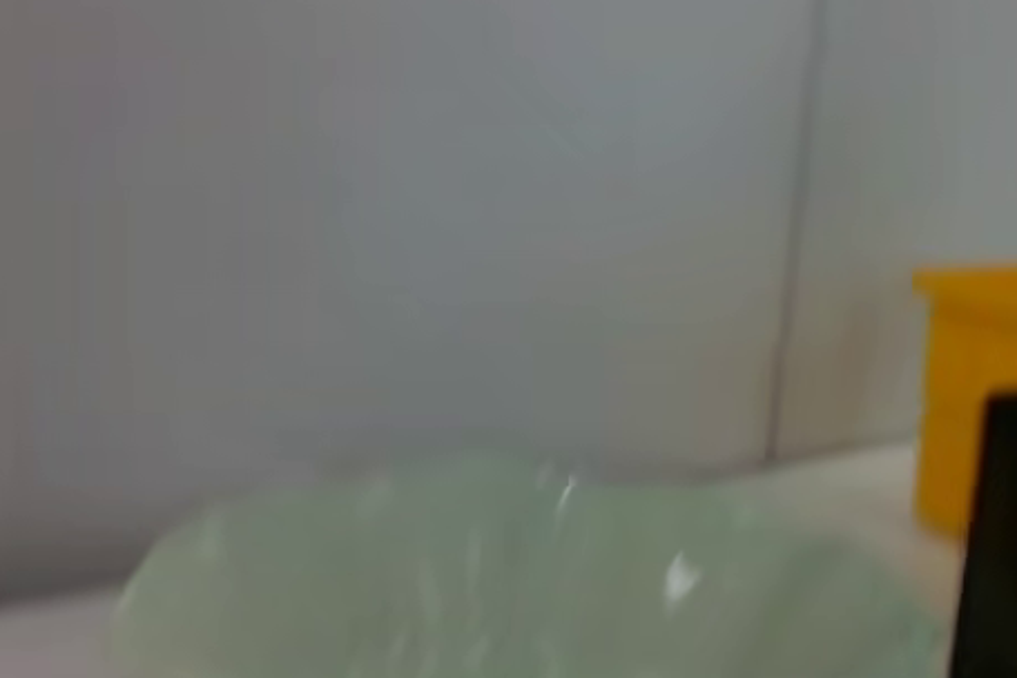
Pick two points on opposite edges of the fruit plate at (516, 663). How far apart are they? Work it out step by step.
True size ~ 21.1 cm
Opposite edges: (114, 649), (944, 649)
Apparent size = 944 - 114 = 830 px
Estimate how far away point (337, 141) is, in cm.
50.8
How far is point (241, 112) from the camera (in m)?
0.484
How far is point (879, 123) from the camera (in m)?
0.696
